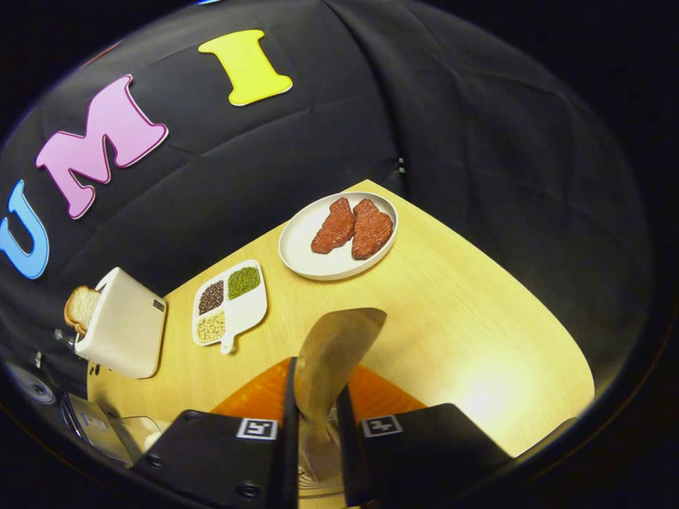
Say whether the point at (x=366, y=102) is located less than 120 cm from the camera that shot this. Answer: Yes
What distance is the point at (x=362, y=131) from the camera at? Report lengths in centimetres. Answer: 60.3 cm
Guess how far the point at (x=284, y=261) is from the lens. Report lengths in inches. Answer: 13.2 in
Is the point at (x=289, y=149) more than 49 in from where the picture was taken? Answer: No
